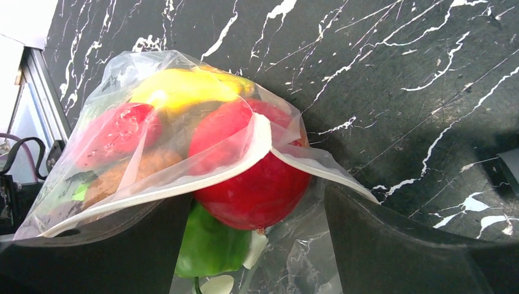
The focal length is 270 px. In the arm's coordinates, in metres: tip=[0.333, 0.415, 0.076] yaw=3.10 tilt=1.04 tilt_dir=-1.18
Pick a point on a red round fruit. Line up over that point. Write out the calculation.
Red round fruit: pixel (257, 184)
Going straight down, the gripper lands at: (245, 181)
Error right in the picture ≈ 0.018 m
Error up in the picture ≈ 0.001 m
Picture right, in the arm's axes = (cos(yaw), sin(yaw)) = (cos(3.10), sin(3.10)) = (-0.999, 0.042)
Picture up, in the arm's axes = (-sin(yaw), cos(yaw)) = (-0.042, -0.999)
Move = error right × picture right + error up × picture up = 0.018 × (-0.999, 0.042) + 0.001 × (-0.042, -0.999) = (-0.018, 0.000) m
New position = tip + move = (0.333, 0.415) + (-0.018, 0.000) = (0.315, 0.415) m
Length of the move = √((-0.018)² + 0.000²) = 0.018 m
Lined up already (within 0.02 m)? 0.018 < 0.02, so yes
